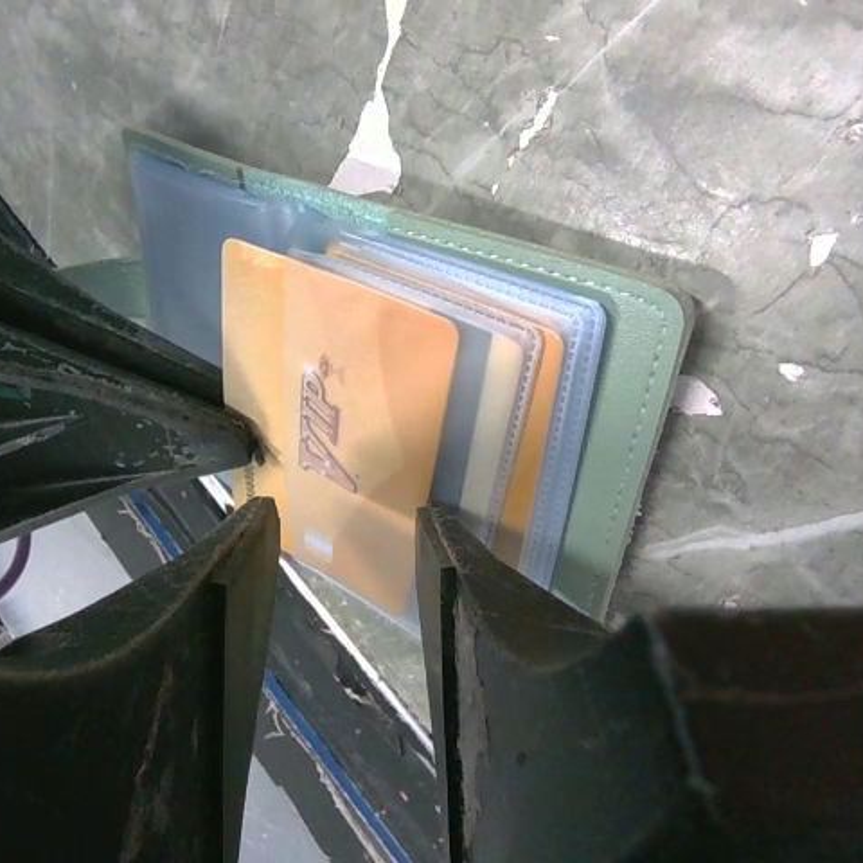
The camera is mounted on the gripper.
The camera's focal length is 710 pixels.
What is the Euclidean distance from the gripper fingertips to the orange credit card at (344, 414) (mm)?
20 mm in a straight line.
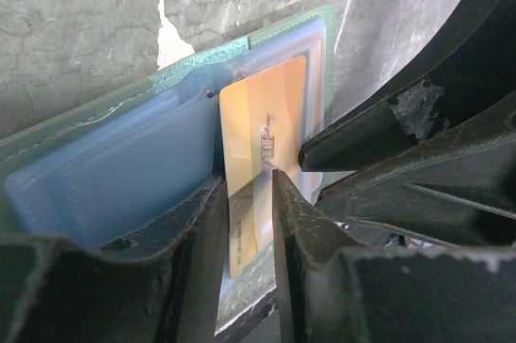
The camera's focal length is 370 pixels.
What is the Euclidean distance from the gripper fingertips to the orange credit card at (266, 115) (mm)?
27 mm in a straight line.
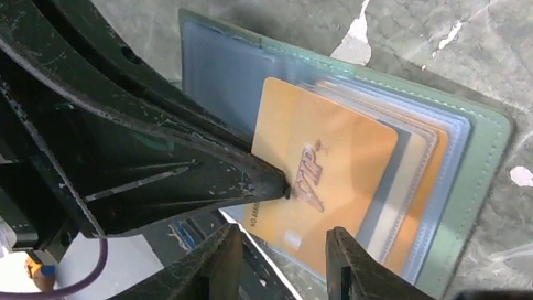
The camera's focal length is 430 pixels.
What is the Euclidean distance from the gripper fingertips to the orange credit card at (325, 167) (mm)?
37 mm in a straight line.
